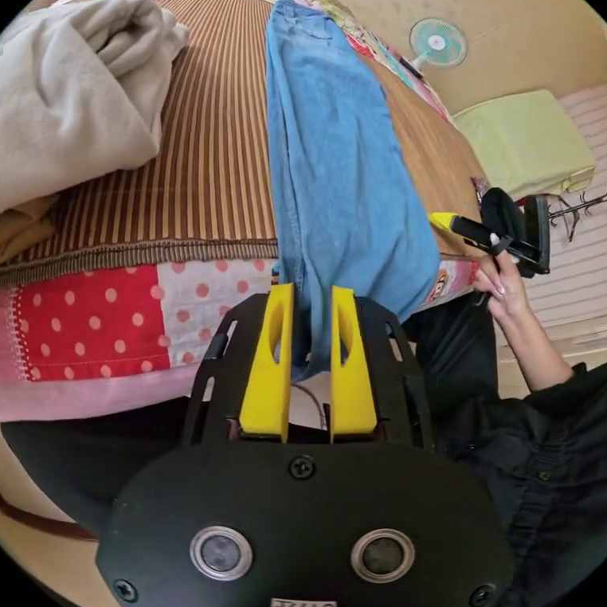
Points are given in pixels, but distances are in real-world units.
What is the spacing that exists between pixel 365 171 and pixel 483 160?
6.660ft

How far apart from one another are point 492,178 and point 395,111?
1661 millimetres

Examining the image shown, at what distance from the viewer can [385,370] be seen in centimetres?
7.8

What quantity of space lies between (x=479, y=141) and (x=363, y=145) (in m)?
2.04

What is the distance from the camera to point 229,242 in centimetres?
15.1

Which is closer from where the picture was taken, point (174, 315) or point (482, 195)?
point (174, 315)

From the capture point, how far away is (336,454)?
50 millimetres

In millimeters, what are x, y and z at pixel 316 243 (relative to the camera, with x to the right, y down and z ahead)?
(11, -49, 180)

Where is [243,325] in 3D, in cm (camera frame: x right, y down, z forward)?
(-2.6, 1.0, 9.6)

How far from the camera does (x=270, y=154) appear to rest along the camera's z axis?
17.3 centimetres

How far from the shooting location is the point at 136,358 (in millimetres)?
125

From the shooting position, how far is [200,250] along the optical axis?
14.0 cm

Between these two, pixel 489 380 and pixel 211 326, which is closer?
pixel 211 326

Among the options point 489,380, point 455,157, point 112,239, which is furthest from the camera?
point 455,157

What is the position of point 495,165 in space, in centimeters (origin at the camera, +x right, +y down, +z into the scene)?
(156.7, -111.3, 119.7)

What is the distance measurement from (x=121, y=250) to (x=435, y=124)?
1020mm

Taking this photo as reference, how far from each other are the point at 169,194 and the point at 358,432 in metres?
0.18

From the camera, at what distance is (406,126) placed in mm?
422

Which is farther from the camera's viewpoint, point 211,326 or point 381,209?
point 381,209

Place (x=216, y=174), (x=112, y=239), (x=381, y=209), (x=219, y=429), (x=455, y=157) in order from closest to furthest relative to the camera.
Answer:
(x=219, y=429), (x=112, y=239), (x=216, y=174), (x=381, y=209), (x=455, y=157)

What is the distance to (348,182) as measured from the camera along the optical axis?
0.21 metres

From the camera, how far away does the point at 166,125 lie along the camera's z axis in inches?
5.22

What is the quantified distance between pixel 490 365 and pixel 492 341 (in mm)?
75
